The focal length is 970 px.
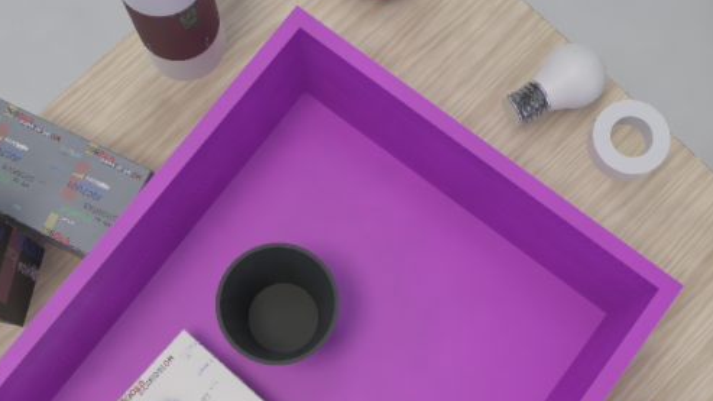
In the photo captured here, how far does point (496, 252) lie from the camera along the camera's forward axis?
71.3 cm

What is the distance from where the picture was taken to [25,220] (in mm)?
642

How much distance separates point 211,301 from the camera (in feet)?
2.296

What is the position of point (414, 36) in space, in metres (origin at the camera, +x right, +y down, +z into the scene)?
(0.045, -0.126, 0.757)

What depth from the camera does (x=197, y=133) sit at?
23.95 inches

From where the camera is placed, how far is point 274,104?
0.690 metres

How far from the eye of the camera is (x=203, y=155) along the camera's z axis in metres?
0.624

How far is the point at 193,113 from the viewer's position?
73.8 centimetres

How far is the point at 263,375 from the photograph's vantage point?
2.256 feet

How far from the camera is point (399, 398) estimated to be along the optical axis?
68.6 cm

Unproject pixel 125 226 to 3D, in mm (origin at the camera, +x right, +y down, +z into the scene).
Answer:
(-142, 16, 593)

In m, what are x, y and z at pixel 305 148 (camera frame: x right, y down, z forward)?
(-0.038, -0.039, 0.730)
